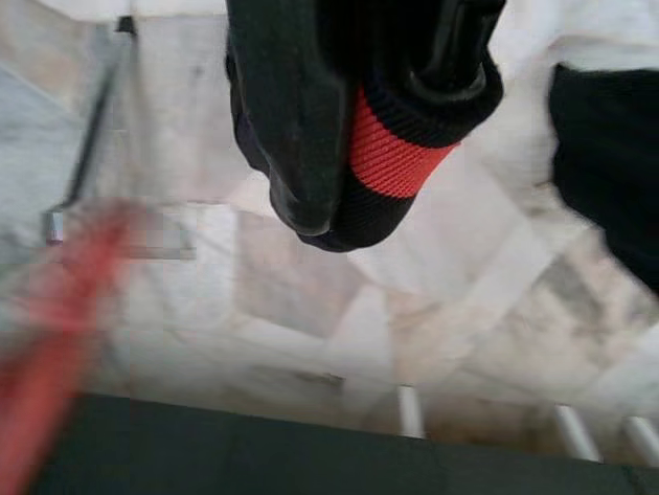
[request] How far is it from the surface at <303, 164> over to the surface at <280, 374>? Answer in mm. Use a full sentence.
[reply] A string stretched from the surface at <303, 164> to the surface at <280, 374> would measure 896 millimeters.
[request] Need to know the nearer one: the surface at <303, 164> or the surface at <71, 104>. Use a full sentence.
[reply] Of the surface at <303, 164> and the surface at <71, 104>, the one in front from the camera's view is the surface at <303, 164>.
[request] Quick one: the surface at <482, 188> nearer the lens than the surface at <190, 93>?
[reply] No.
[request] Not the pixel distance, the real one: how far is the surface at <413, 407> from the surface at <190, 93>? Answer in mm. Use a full sentence.
[reply] The distance of the surface at <413, 407> from the surface at <190, 93> is about 802 millimeters.
[request] What is the distance between the surface at <482, 188> and the surface at <144, 273>, measured point to point? Answer in mm. Use a full sentence.
[reply] The distance from the surface at <482, 188> to the surface at <144, 273> is 780 millimeters.
[request] Please verify whether the lens is less than 600 millimeters from the surface at <413, 407>.
[reply] No.
[request] What's the distance to the surface at <280, 374> from the camera position? Answer in mm. Use a full sentence.
[reply] The estimated depth of the surface at <280, 374> from the camera is 906 millimeters.
